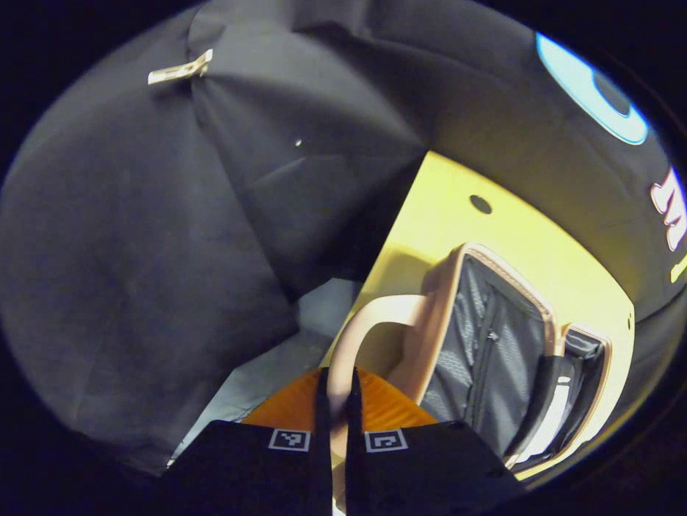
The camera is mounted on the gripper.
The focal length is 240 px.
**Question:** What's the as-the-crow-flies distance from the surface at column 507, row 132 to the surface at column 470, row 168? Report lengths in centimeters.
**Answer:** It's about 16.7 cm.

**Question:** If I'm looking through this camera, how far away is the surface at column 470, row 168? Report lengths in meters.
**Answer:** About 0.487 m.

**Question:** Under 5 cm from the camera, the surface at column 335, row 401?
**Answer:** No.

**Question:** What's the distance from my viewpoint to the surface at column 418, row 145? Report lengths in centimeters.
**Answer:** 50.3 cm.

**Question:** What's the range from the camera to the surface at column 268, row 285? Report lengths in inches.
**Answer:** That's 22.0 in.

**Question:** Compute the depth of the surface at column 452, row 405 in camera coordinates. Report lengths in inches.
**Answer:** Roughly 6.7 in.

